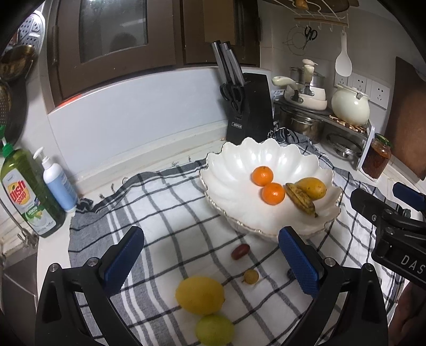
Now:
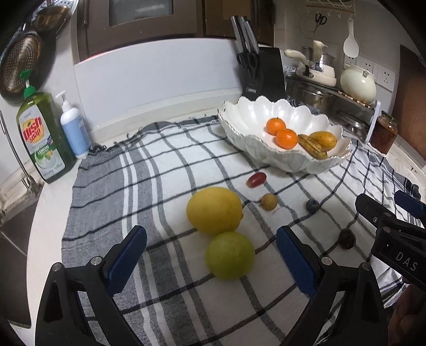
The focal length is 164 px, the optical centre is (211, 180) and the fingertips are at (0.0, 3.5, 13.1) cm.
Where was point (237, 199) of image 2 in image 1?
[219, 287]
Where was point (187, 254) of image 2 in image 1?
[181, 325]
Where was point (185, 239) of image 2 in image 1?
[178, 313]
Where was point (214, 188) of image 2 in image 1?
[198, 280]
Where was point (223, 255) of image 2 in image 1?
[208, 337]
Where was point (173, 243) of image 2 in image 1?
[168, 316]
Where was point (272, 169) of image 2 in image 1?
[257, 234]
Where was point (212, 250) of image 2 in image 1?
[199, 333]
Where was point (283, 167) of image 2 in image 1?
[265, 237]
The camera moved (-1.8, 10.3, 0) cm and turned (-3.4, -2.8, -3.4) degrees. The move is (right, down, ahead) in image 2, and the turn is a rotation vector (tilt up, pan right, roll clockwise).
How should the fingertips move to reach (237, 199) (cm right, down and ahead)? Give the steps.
In image 1: (219, 287)
Lens distortion: too large to triangulate
Depth: about 17.4 cm
Right of the camera = (x - centre x) * depth / focal length = (237 - 211) * 17.4 / 164 = 2.8 cm
Down from the camera = (y - centre y) * depth / focal length = (199 - 180) * 17.4 / 164 = 2.0 cm
From the fingertips = (right, down, depth) - fingertips = (2.8, 2.0, 17.4) - (0.0, 3.5, 13.1) = (2.8, -1.5, 4.3) cm
Between the fingers? no
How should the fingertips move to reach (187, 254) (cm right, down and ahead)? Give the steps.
In image 1: (181, 325)
Lens distortion: too large to triangulate
Depth: about 17.0 cm
Right of the camera: about -2.7 cm
Down from the camera: about 8.3 cm
From the fingertips = (right, down, depth) - fingertips = (-2.7, 8.3, 17.0) - (0.0, 3.5, 13.1) = (-2.7, 4.8, 3.9) cm
Between the fingers? no
